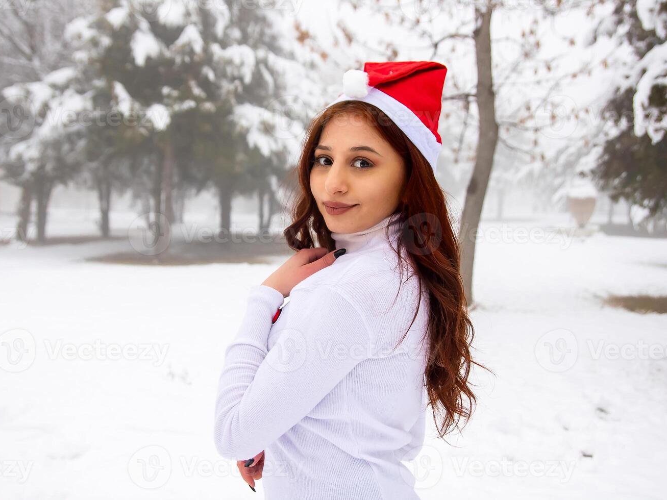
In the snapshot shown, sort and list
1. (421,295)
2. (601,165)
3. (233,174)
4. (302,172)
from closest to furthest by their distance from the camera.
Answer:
(421,295)
(302,172)
(601,165)
(233,174)

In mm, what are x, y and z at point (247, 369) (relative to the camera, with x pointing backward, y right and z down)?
(-911, -175, 243)

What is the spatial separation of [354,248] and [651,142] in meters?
7.96

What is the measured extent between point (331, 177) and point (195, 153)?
1059cm

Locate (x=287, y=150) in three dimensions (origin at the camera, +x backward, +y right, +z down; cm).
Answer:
(-1157, -120, -258)

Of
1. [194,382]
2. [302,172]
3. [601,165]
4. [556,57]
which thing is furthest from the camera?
[601,165]

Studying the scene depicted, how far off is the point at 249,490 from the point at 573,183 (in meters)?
21.9

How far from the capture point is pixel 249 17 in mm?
12529

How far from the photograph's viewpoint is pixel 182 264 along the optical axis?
10920mm

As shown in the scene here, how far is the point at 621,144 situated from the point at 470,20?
3.76 metres

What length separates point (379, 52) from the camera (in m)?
6.32

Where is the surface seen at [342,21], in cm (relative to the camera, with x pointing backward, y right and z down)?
(-617, 12, -314)

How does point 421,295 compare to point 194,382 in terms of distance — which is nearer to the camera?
point 421,295

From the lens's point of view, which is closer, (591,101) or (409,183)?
(409,183)

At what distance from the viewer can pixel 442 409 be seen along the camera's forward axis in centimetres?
160

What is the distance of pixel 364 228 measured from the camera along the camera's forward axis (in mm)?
1098

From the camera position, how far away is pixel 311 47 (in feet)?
20.4

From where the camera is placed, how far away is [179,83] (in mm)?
11001

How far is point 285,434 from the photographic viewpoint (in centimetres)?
99

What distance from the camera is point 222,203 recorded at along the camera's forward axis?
44.4 feet

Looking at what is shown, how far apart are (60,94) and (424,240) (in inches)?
480

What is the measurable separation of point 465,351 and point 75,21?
38.8ft

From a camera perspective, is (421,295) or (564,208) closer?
(421,295)
